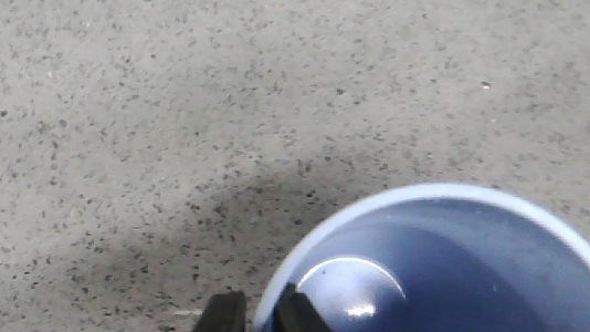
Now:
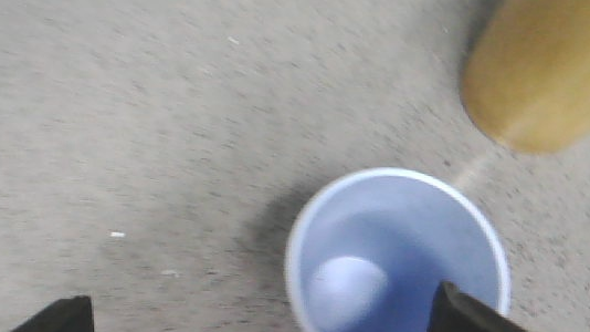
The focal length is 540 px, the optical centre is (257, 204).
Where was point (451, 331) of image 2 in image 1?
on the gripper
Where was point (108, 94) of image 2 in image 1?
out of view
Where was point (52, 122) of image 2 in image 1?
out of view
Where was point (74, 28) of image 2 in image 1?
out of view
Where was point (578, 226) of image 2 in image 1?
out of view
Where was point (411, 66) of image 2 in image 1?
out of view
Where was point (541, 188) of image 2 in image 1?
out of view
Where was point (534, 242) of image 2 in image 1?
out of view
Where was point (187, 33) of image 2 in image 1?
out of view
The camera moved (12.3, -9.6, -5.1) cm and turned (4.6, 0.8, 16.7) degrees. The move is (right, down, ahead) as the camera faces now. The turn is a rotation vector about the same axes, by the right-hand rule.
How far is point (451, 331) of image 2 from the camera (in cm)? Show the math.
Same point in image 1: it moves with the camera, so can't triangulate
Depth by eye ~ 10.3 cm
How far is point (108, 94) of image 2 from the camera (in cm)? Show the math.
Same point in image 1: out of view, so can't triangulate
Depth by eye ~ 32.4 cm
